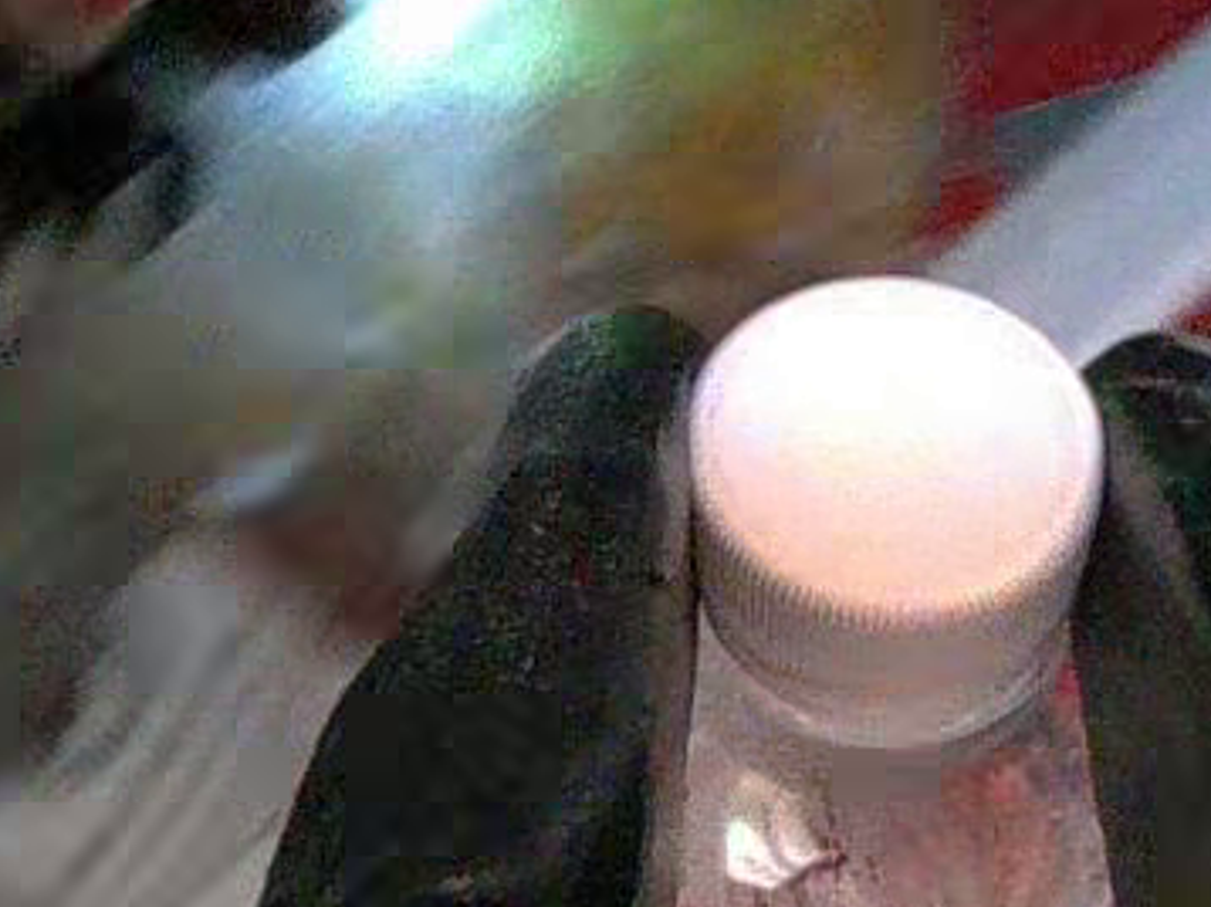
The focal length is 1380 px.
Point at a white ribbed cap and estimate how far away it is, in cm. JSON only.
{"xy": [894, 441], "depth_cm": 8.6}
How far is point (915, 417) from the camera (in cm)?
8.7
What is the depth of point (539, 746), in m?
0.061
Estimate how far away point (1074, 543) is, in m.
0.082
